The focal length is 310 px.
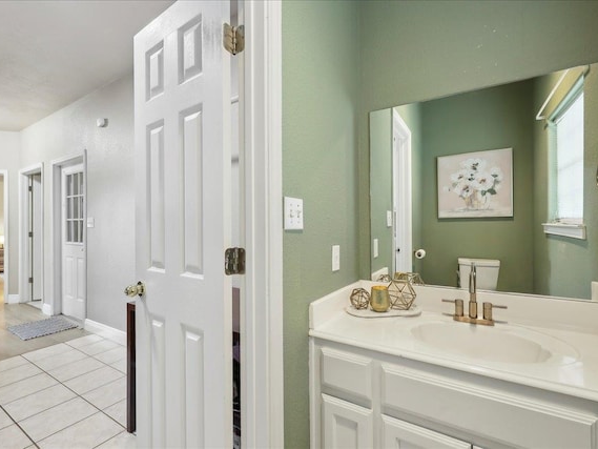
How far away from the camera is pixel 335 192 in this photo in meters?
1.40

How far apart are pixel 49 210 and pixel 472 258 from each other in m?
5.28

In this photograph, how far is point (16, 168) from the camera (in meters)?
5.13

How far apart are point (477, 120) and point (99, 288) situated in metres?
4.03

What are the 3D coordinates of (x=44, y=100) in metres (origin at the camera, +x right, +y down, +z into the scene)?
(-3.19, -1.56, 3.96)

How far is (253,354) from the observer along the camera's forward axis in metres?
1.02

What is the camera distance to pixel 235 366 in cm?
145

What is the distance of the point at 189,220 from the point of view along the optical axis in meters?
1.15

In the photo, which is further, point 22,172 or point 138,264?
point 22,172

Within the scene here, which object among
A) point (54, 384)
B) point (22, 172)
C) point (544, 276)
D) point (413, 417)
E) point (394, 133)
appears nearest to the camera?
point (413, 417)

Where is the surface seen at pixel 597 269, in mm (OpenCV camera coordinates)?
(1119, 169, 1132)

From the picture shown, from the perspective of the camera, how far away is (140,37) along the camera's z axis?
1.42 meters

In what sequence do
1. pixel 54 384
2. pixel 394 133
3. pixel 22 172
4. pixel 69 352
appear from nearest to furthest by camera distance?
pixel 394 133 → pixel 54 384 → pixel 69 352 → pixel 22 172

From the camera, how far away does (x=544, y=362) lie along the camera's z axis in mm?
951

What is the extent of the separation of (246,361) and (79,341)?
10.8 ft

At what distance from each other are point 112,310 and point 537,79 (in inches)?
160

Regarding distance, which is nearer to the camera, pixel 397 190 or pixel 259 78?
pixel 259 78

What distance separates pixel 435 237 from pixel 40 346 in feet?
13.0

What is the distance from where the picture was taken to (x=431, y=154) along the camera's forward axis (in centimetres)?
153

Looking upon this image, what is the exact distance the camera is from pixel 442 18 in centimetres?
140

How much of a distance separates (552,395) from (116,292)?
3748 mm

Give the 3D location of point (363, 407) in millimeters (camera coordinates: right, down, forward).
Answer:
(224, 635, 1069)

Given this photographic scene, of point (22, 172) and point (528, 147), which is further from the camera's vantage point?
point (22, 172)
